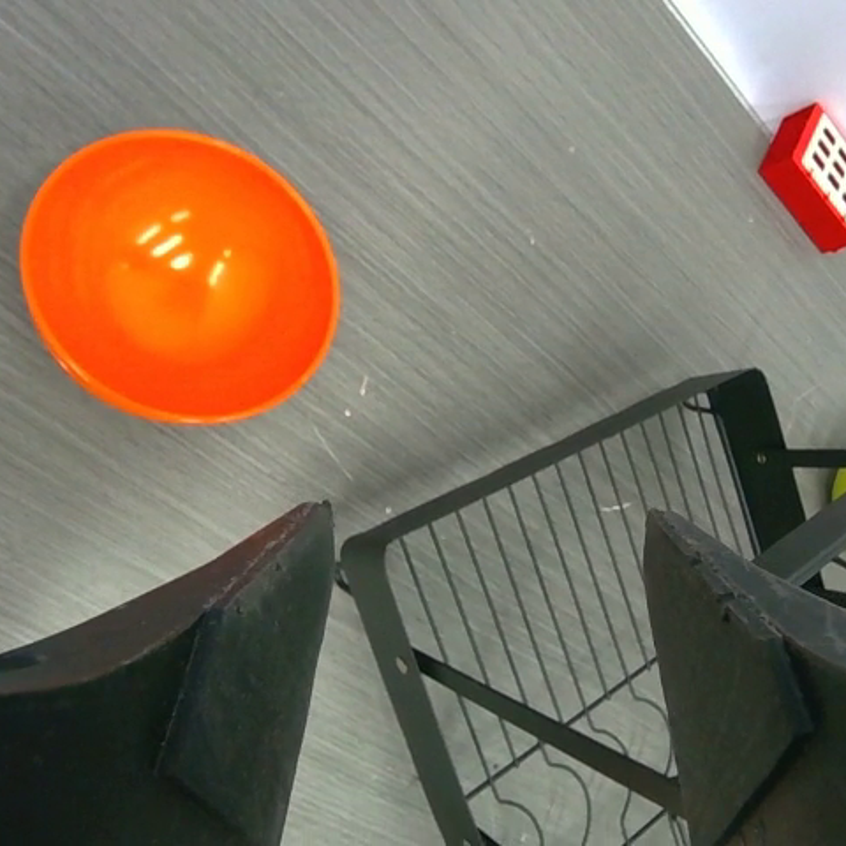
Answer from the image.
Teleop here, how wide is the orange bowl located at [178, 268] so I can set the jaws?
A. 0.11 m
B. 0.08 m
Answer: A.
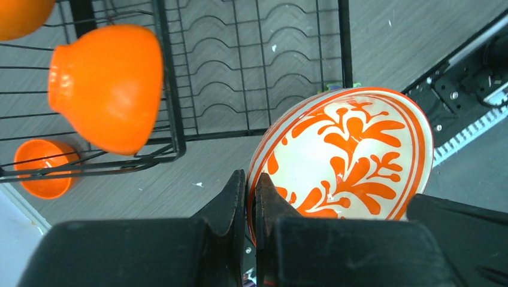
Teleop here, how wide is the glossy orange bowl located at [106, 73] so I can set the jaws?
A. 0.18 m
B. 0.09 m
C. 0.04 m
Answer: B.
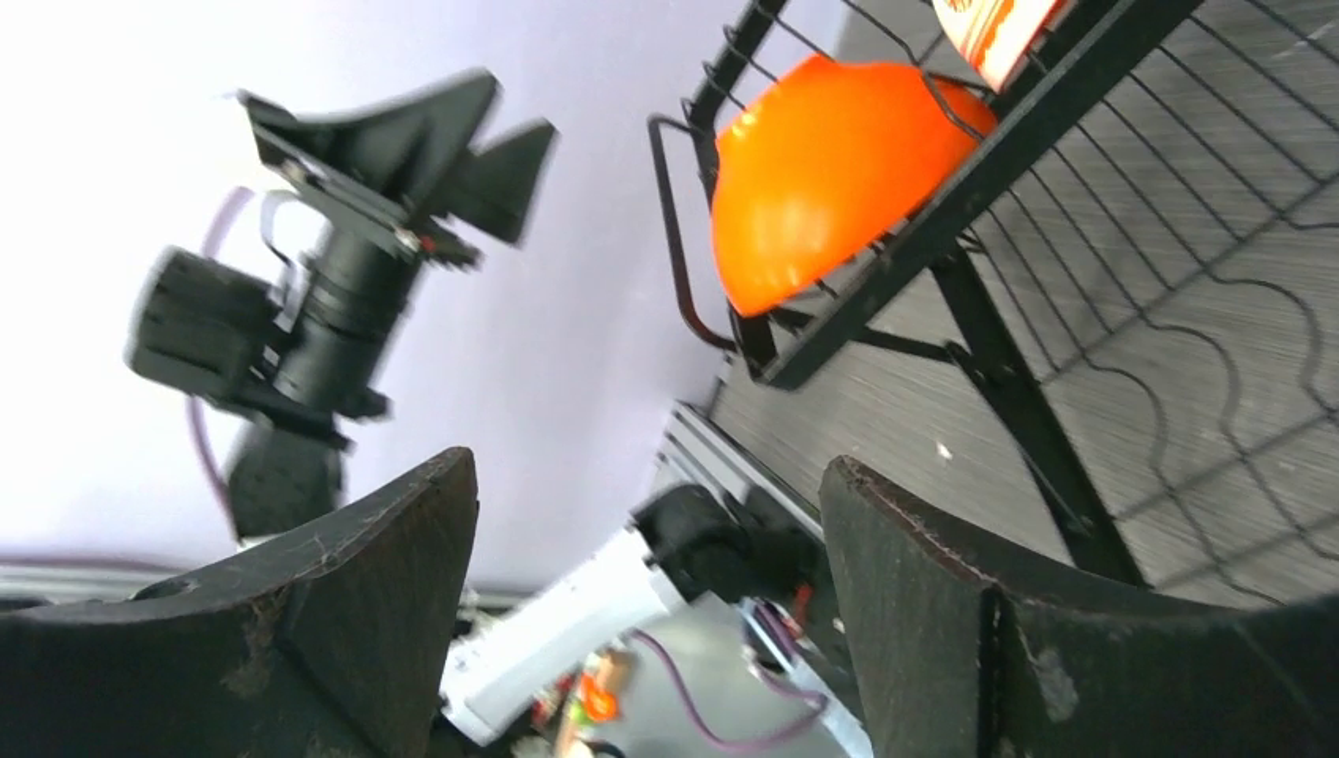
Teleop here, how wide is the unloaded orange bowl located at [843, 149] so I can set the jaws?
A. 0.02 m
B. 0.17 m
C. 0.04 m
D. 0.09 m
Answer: D.
